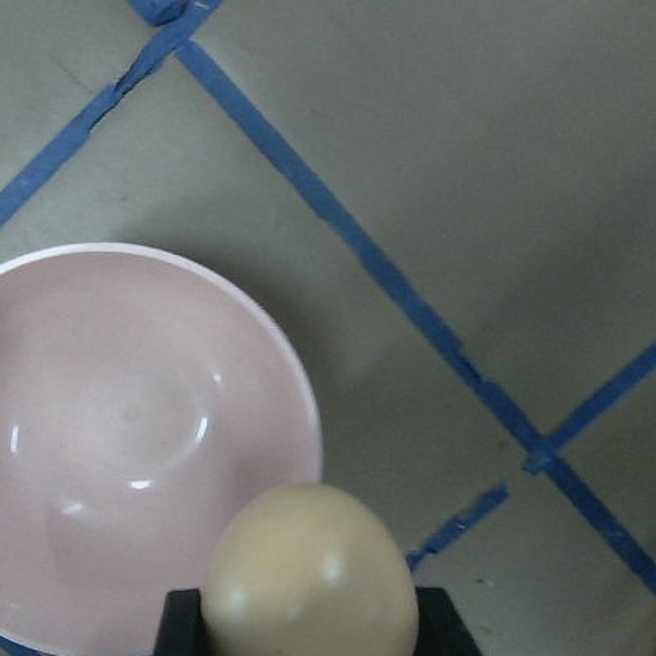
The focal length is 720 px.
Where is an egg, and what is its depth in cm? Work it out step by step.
Pixel: (308, 594)
Endpoints: (202, 614), (417, 614)
Span in the image = 417 - 202 = 215 px
Actual span: about 4.1 cm
Depth = focal length * actual span / span in the image = 720 * 4.1 / 215 = 13.7 cm
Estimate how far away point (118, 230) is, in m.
0.297
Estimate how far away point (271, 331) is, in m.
0.236
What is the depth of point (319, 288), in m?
0.302
